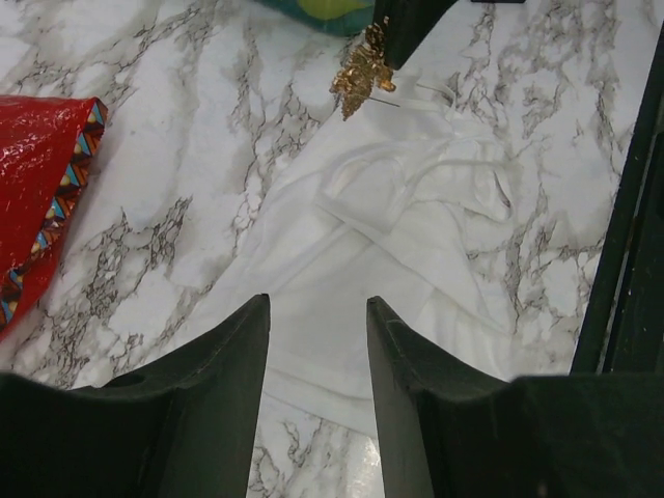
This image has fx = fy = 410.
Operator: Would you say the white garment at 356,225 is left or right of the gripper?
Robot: Right.
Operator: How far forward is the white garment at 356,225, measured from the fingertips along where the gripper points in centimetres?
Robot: Approx. 17 centimetres.
